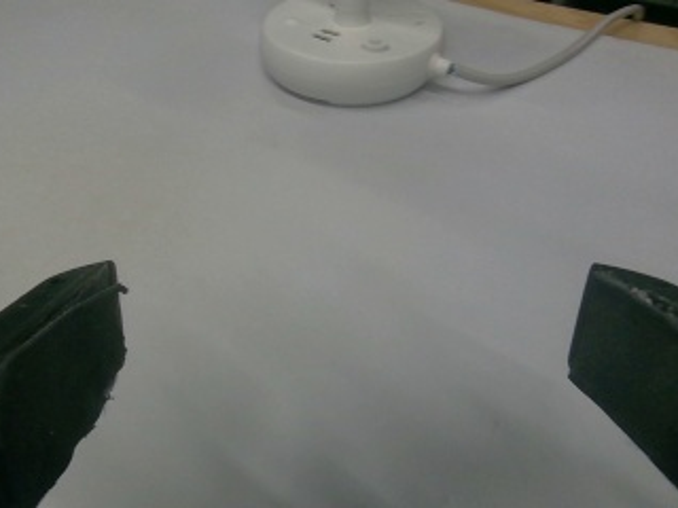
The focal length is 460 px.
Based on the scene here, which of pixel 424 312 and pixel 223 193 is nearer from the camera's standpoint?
pixel 424 312

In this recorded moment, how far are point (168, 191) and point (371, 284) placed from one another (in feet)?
0.369

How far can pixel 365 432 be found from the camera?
0.149 metres

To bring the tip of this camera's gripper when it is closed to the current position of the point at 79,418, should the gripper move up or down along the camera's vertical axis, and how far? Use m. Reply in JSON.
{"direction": "down", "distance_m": 0.017}

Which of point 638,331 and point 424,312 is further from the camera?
point 424,312

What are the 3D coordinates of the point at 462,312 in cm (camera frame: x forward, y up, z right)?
(18.3, -2.3, 4.7)

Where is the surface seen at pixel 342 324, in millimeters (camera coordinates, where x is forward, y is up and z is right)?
(176, -27, 1)

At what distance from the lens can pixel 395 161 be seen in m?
0.245

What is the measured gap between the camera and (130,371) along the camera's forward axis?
0.158 meters

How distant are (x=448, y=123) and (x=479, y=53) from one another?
0.099 m

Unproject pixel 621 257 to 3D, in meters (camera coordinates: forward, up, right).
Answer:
(0.206, -0.001, 0.119)

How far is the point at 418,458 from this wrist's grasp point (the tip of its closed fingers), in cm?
6.9

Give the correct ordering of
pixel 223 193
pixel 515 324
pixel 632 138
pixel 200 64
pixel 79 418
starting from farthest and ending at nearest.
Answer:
pixel 200 64, pixel 632 138, pixel 223 193, pixel 515 324, pixel 79 418

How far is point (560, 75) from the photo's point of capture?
315mm

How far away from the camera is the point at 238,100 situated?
28.1cm

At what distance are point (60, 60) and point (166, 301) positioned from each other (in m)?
0.243

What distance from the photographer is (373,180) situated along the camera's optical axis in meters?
0.234

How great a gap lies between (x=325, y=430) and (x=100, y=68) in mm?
292

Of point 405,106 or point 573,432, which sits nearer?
point 573,432

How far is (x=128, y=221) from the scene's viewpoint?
0.683 feet

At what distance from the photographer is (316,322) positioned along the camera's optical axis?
6.94 inches

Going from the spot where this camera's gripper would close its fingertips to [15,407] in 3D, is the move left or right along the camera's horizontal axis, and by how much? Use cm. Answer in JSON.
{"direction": "left", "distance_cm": 4.0}

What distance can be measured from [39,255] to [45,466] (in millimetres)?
163

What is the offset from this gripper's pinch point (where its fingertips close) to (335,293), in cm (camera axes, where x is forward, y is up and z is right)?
(7.3, -0.7, 0.0)

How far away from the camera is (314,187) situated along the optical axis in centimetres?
22.9

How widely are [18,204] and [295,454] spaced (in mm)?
182

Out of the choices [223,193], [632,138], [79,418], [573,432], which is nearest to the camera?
[79,418]
